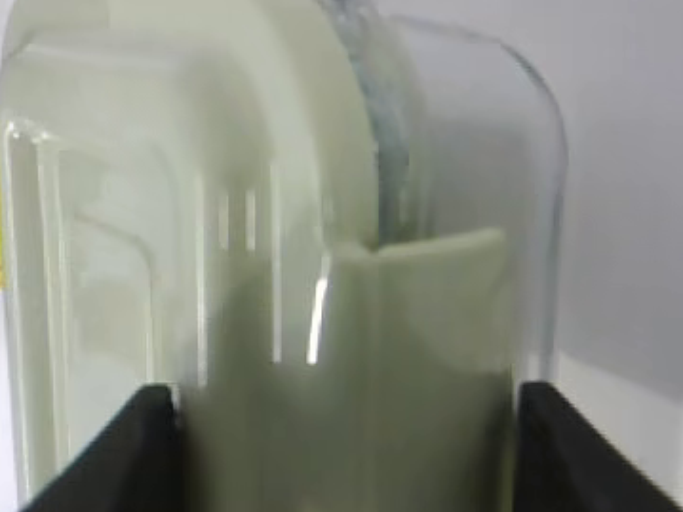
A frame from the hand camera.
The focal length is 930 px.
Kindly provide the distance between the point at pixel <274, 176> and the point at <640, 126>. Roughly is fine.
about 6 cm

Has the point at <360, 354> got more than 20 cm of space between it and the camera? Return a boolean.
false

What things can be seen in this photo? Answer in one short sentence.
A pale greenish-white plastic piece, a clear see-through piece, dark gripper fingers and a whitish surface are in view.

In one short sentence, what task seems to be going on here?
The gripper seems to be grasping or handling a pale plastic object.

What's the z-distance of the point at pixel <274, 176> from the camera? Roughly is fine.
about 10 cm

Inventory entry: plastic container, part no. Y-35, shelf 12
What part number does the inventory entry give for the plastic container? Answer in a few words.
Part no. Y-35

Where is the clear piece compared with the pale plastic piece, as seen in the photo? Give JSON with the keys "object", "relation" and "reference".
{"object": "clear piece", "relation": "next to, on the right", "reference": "pale plastic piece"}

